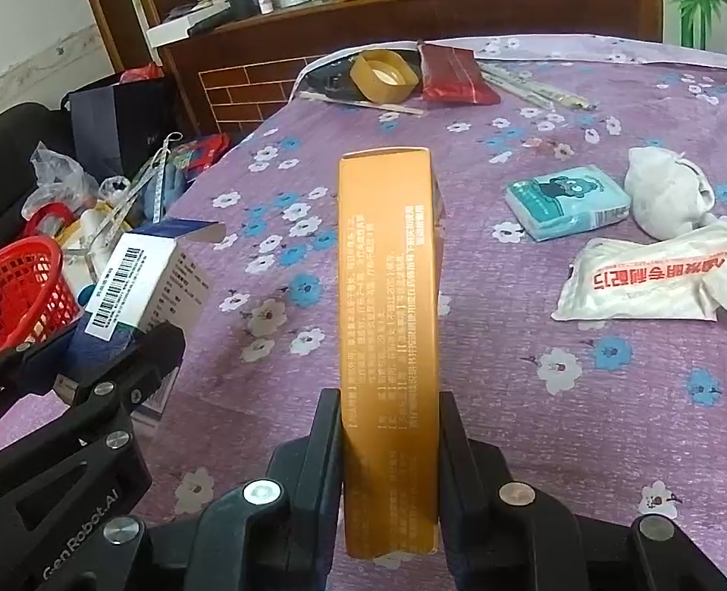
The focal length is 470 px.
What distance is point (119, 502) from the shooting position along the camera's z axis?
0.329 feet

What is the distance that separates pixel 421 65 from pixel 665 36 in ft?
2.238

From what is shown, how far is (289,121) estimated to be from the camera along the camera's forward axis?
514 millimetres

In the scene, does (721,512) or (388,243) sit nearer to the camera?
(388,243)

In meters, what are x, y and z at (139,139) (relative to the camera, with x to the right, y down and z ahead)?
(-0.619, -0.422, 1.119)

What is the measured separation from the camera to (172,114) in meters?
1.207

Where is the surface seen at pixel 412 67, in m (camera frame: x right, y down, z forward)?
(0.058, -0.277, 0.516)

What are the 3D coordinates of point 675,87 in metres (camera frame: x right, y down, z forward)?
(0.388, -0.258, 0.442)

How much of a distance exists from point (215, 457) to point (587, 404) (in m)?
0.185

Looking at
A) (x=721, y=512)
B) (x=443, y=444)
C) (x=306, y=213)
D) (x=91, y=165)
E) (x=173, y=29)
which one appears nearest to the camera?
(x=443, y=444)

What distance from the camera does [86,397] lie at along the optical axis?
0.131 meters

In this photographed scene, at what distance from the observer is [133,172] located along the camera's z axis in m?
1.126

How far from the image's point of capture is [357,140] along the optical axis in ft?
1.480

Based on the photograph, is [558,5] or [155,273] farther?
[558,5]

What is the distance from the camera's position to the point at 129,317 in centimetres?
16.3

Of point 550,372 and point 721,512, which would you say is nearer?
point 721,512

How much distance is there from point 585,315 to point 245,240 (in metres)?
0.257

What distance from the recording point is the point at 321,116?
1.683 ft

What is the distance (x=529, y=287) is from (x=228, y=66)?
1082 millimetres

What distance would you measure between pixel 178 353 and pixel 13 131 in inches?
51.53

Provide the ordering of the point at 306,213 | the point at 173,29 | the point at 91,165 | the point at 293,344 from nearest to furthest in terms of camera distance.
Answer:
the point at 293,344 → the point at 306,213 → the point at 173,29 → the point at 91,165

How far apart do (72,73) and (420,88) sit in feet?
4.742

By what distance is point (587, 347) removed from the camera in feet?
0.721
